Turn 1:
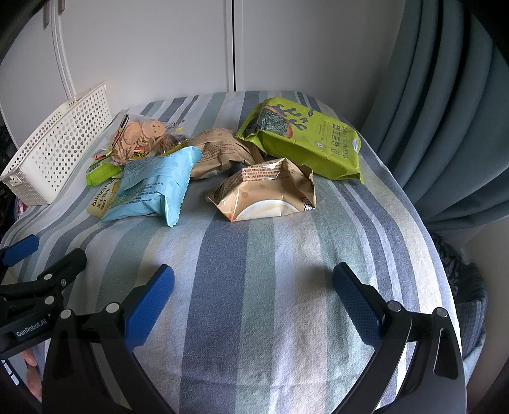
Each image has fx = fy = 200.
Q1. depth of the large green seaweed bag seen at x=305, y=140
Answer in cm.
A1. Roughly 19.2 cm.

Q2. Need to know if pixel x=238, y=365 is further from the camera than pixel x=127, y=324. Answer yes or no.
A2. Yes.

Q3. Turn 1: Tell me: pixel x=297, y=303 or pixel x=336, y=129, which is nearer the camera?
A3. Pixel x=297, y=303.

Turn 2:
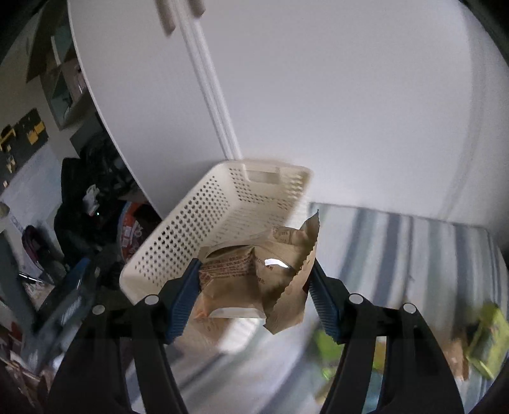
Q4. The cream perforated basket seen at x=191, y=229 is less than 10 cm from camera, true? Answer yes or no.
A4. No.

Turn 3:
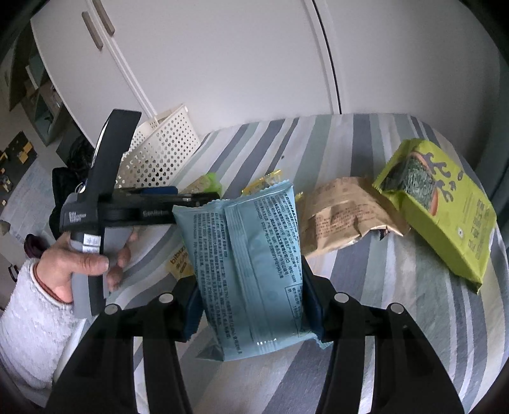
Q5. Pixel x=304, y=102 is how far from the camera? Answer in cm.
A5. Roughly 32.2 cm.

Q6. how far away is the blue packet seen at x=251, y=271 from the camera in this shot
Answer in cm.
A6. Roughly 9.0 cm.

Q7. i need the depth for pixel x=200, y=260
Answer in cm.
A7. Roughly 9.2 cm.

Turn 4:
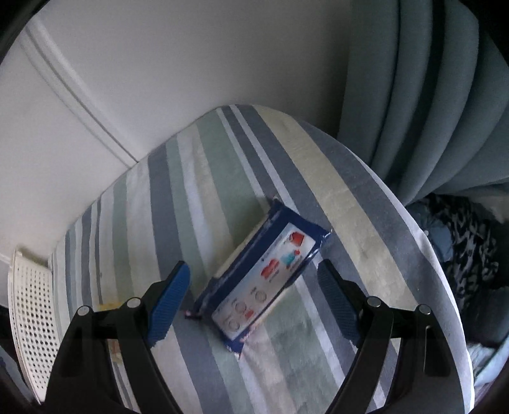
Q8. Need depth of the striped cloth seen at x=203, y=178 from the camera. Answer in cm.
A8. Roughly 19.4 cm.

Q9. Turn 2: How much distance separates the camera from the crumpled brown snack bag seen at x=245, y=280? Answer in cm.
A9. Roughly 10.1 cm.

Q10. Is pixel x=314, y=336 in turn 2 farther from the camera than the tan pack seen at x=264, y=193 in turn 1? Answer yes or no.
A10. Yes.

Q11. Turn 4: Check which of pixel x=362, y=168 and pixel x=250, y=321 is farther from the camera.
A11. Pixel x=362, y=168.

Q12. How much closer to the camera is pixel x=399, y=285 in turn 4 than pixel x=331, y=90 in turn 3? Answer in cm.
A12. 17.8 cm.

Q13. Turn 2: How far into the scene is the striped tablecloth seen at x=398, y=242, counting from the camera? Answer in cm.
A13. Roughly 24.8 cm.

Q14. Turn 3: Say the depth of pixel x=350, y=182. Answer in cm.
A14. Roughly 16.4 cm.

